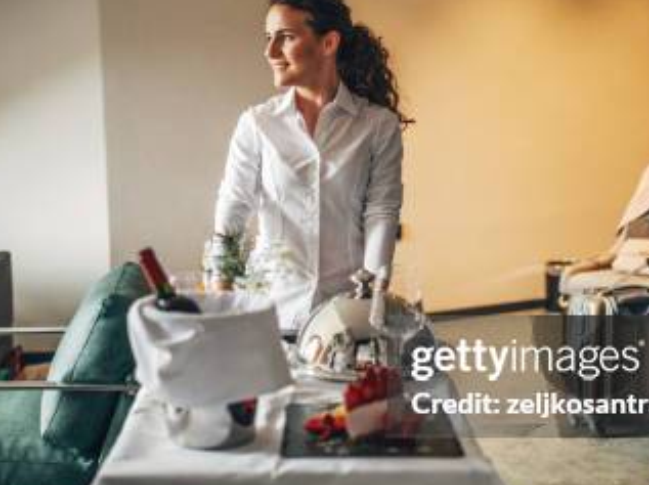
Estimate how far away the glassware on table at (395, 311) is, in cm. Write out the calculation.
Opposite edges: (380, 274), (404, 366)
Physical size ≈ 18.1 cm
Size in pixels = √((404 − 380)² + (366 − 274)²) = 95 px
Focal length ≈ 1020 px
Depth = focal length × physical size / size in pixels = 1020 × 18.1 / 95 = 194.3 cm
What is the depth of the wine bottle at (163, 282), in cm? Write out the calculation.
Opposite edges: (142, 248), (195, 313)
Physical size ≈ 13.8 cm
Size in pixels = √((195 − 142)² + (313 − 248)²) = 84 px
Depth = focal length × physical size / size in pixels = 1020 × 13.8 / 84 = 167.6 cm
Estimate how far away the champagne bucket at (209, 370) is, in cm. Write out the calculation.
Opposite edges: (134, 370), (290, 370)
Physical size ≈ 24.1 cm
Size in pixels = 290 − 134 = 156 px
Depth = focal length × physical size / size in pixels = 1020 × 24.1 / 156 = 157.6 cm
